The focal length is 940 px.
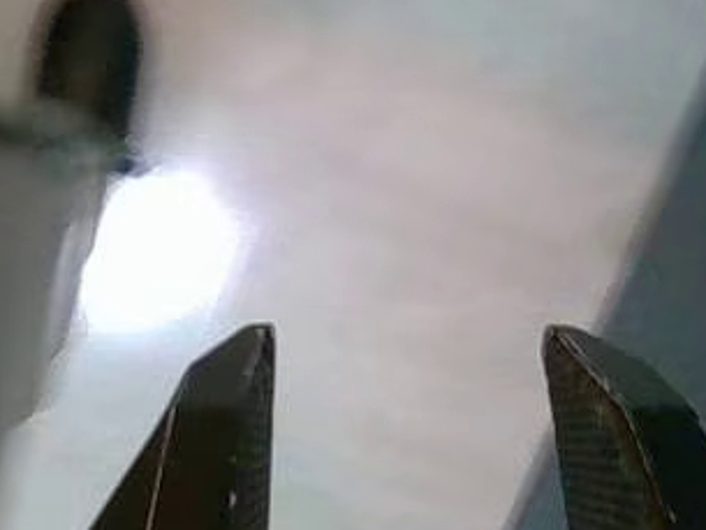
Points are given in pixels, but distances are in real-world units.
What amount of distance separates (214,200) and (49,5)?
6.41 inches

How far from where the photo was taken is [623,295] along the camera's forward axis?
2.190 feet

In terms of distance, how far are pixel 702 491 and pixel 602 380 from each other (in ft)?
0.054

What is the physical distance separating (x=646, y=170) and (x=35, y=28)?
1.428ft

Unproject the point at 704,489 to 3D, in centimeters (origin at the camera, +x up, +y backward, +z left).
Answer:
(-1.9, -8.2, -3.0)

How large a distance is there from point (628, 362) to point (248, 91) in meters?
0.545

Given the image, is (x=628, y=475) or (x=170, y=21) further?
(x=170, y=21)

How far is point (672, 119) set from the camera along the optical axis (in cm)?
68.5

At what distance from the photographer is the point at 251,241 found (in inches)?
25.30

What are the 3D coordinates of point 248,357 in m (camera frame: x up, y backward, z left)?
(-0.010, -0.101, 0.011)

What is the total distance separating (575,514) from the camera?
10.0 centimetres

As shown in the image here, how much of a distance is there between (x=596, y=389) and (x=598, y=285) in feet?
2.067

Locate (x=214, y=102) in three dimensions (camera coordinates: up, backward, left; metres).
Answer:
(0.109, -0.622, 0.093)

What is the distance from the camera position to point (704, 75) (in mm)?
677

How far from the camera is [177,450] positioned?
0.086 meters

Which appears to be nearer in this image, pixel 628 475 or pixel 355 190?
pixel 628 475

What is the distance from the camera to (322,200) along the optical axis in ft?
2.132

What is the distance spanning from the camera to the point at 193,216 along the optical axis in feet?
2.067

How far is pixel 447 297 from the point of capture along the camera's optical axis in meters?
0.685

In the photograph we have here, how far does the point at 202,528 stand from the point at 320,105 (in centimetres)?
57.0
